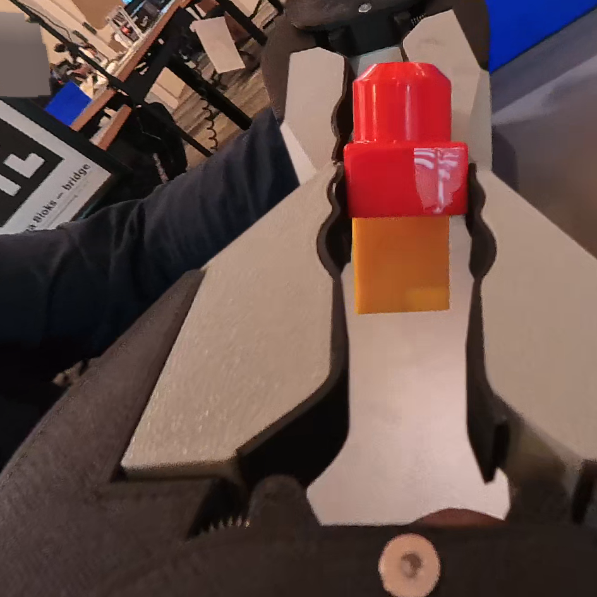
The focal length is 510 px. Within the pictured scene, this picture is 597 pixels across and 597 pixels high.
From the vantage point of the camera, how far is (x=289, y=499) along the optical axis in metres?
0.064

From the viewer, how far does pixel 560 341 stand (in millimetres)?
74

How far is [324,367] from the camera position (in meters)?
0.078

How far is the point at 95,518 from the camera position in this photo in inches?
2.69

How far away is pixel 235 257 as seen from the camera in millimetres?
102

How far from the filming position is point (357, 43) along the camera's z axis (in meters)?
0.213

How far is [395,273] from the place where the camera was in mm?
140

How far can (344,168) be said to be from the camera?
4.93 inches

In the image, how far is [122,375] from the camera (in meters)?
0.083
